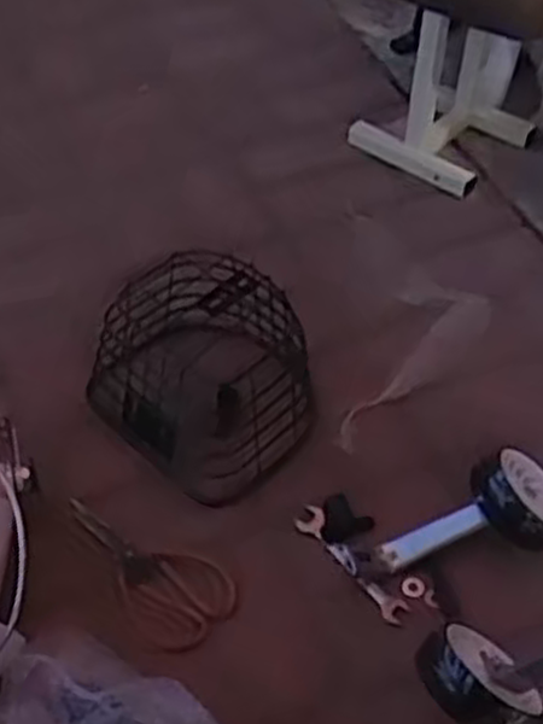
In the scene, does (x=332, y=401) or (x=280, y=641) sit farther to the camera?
(x=332, y=401)

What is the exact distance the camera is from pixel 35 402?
1043 mm

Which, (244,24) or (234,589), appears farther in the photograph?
(244,24)

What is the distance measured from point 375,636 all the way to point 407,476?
19.1 cm

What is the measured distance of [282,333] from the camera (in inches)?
40.58

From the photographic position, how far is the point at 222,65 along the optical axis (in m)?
1.48

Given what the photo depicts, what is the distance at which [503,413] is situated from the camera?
1.04m

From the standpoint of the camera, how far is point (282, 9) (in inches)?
62.99

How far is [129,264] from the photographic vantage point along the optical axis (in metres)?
1.18

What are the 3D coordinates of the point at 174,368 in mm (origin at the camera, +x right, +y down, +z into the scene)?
(-98, 8, 938)

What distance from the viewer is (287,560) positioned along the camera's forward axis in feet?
3.04

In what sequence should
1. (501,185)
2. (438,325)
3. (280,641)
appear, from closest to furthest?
(280,641) → (438,325) → (501,185)

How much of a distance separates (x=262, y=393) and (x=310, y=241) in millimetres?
338

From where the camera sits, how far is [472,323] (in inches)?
43.45

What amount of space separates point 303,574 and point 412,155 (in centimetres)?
65.4

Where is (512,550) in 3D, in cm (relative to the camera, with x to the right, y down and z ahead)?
(23.5, 18.6, 91.4)

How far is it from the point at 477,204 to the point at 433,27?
22.6 cm

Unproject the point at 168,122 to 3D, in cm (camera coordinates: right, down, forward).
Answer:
(-15.2, -34.4, 140.1)

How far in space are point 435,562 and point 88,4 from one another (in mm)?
972

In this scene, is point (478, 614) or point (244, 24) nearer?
point (478, 614)

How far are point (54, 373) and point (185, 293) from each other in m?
0.20

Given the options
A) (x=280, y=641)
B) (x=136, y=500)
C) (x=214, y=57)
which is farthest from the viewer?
(x=214, y=57)

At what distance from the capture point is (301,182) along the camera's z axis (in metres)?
1.33
